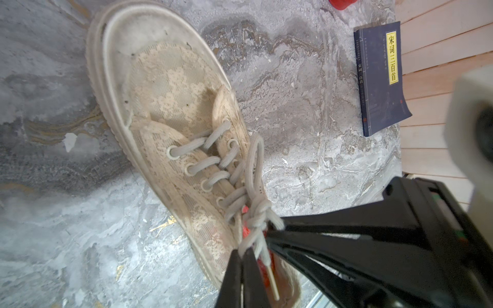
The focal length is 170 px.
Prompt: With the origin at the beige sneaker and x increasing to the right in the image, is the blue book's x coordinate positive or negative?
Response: positive

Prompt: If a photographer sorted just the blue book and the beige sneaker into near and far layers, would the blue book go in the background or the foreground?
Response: the background

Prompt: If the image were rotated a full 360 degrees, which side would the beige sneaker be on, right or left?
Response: left

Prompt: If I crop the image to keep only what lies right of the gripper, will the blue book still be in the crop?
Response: yes

